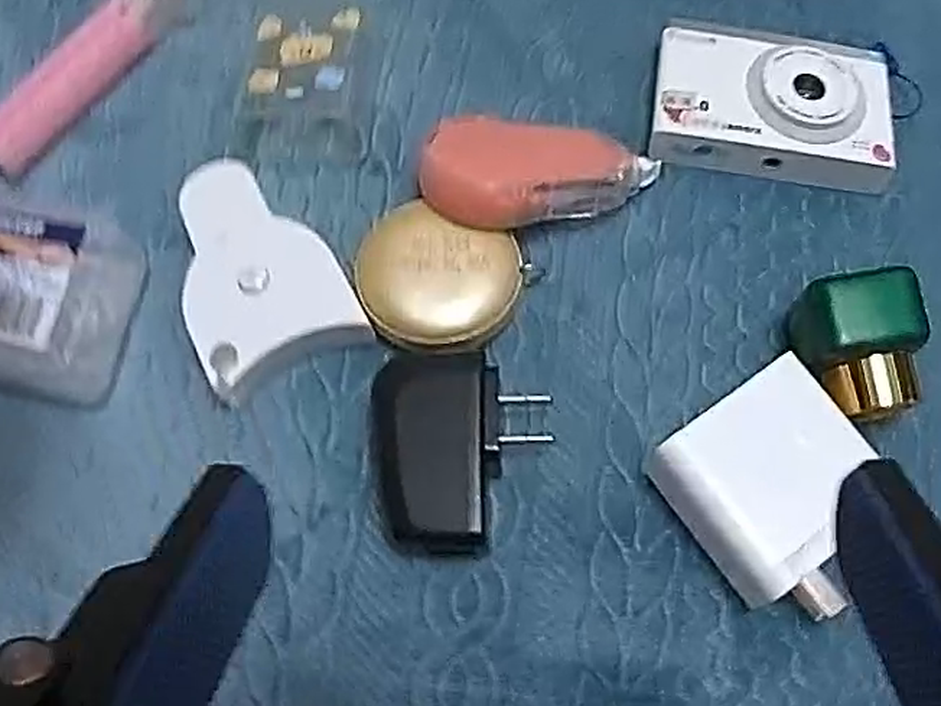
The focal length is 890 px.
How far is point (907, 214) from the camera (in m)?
0.313
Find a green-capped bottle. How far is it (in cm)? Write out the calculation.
Position in the image: (859, 340)
Opposite edges: (850, 271), (869, 421)
Size in pixels = sqrt((869 - 850)^2 + (421 - 271)^2) = 151 px
Real size: about 4.6 cm
Depth = focal length * real size / size in pixels = 890 * 4.6 / 151 = 27.1 cm
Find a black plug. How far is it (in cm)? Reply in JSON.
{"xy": [436, 465], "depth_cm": 24.2}
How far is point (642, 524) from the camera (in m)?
0.256
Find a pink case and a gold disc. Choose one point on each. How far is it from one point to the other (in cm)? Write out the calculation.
Pink case: at (521, 171), depth: about 28.6 cm
Gold disc: at (436, 290), depth: about 27.4 cm
Gap in the image plane: about 4.6 cm
Depth gap = 28.6 - 27.4 = 1.2 cm
Distance = sqrt(gap in the image plane^2 + depth gap^2) = sqrt(4.6^2 + 1.2^2) = 4.8 cm
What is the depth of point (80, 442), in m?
0.258
